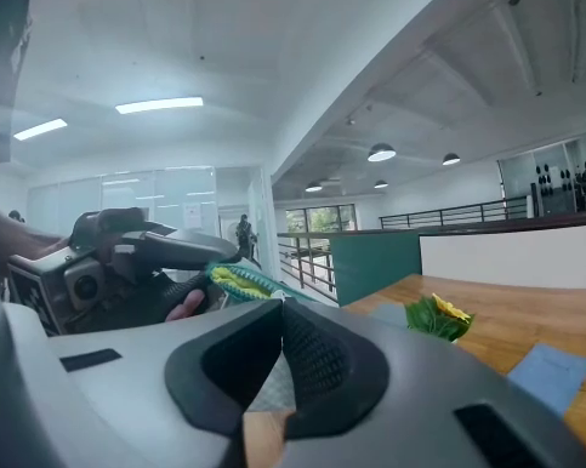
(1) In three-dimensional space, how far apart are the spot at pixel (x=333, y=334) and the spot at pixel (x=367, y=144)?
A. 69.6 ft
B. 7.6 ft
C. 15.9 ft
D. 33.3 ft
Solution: C
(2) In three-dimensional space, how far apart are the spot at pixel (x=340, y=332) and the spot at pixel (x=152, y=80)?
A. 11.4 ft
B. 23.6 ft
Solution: A
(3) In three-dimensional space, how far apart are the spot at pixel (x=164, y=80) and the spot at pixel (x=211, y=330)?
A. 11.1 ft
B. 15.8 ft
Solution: A
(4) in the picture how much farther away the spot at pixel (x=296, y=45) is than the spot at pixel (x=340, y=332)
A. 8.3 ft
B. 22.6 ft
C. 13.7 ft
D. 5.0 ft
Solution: D
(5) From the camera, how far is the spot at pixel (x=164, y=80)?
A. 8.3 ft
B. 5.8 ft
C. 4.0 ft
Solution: B
